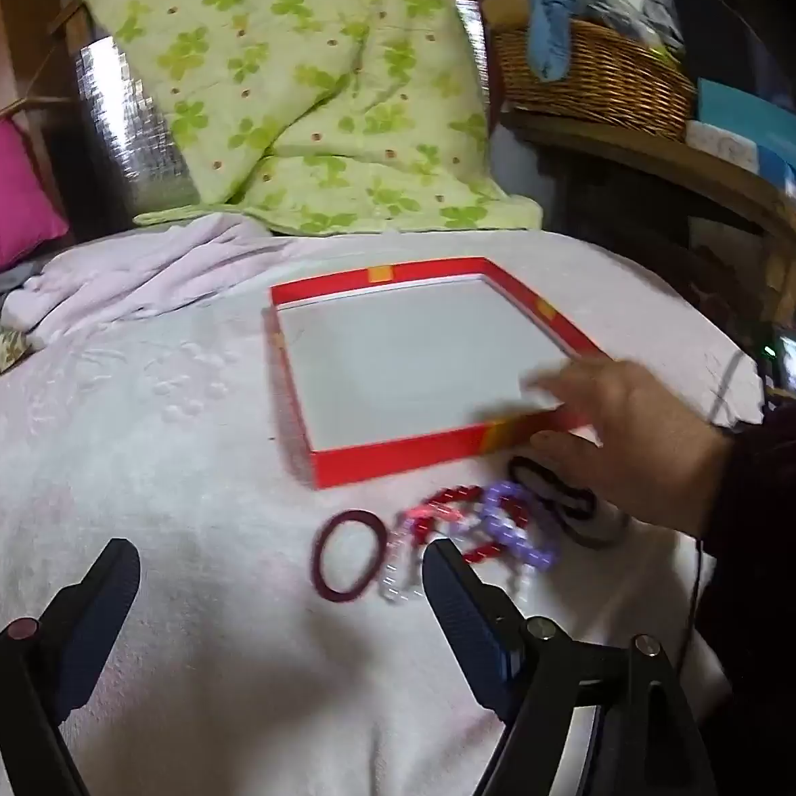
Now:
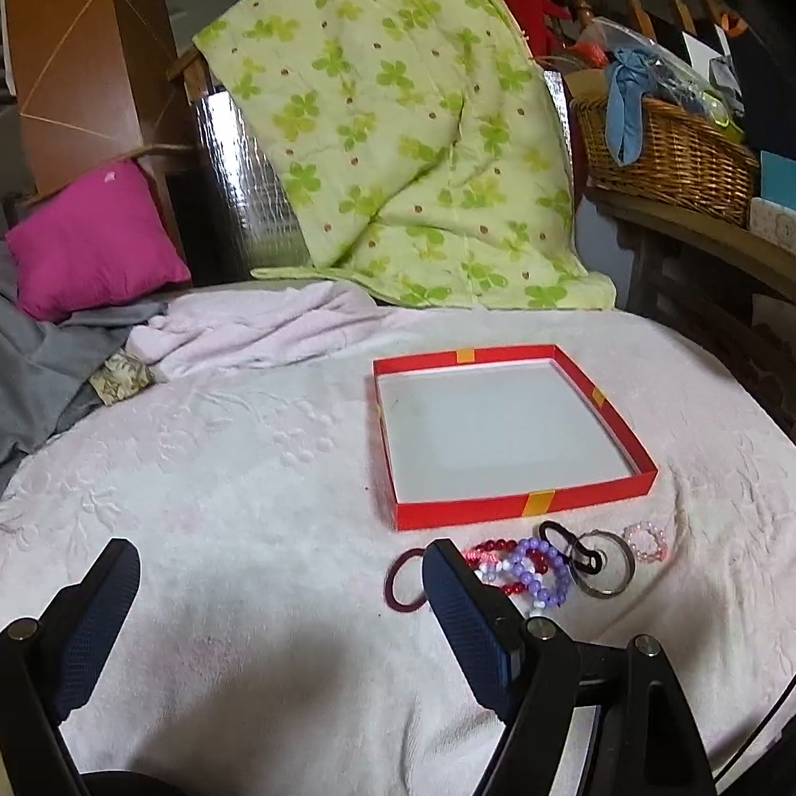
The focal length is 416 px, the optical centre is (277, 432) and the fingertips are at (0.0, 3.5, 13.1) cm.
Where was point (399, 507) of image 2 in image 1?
[316, 458]
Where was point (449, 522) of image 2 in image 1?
[382, 470]
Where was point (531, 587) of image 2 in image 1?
[512, 548]
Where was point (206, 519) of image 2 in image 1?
[77, 503]
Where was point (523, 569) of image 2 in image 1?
[498, 524]
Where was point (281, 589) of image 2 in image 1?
[173, 587]
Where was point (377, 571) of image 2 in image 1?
[297, 548]
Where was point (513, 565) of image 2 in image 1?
[483, 520]
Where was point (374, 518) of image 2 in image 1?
[286, 475]
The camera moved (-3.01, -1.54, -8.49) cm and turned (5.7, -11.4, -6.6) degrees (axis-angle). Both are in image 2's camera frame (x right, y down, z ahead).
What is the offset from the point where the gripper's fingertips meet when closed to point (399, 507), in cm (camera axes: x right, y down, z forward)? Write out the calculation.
Same point in image 1: (316, 458)
Lens distortion: small
Corrected for the turn = (316, 458) rotated by (-5.7, 11.4, 6.6) degrees = (397, 511)
Disparity in y = 511 - 507 = 4 px, too small to triangulate
Estimated depth ≈ 31.2 cm
Right of the camera ≈ 9.6 cm
Down from the camera ≈ 5.9 cm
Offset = (right, down, depth) - fingertips = (9.6, 5.9, 31.2) - (0.0, 3.5, 13.1) = (9.6, 2.4, 18.1) cm
Would closing now pinch that exact spot? no
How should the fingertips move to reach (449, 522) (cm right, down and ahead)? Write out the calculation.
Same point in image 1: (382, 470)
Lens distortion: too large to triangulate
Estimated depth ≈ 31.4 cm
Right of the camera ≈ 14.0 cm
Down from the camera ≈ 7.3 cm
Offset = (right, down, depth) - fingertips = (14.0, 7.3, 31.4) - (0.0, 3.5, 13.1) = (14.0, 3.8, 18.3) cm
Would closing now pinch that exact spot? no
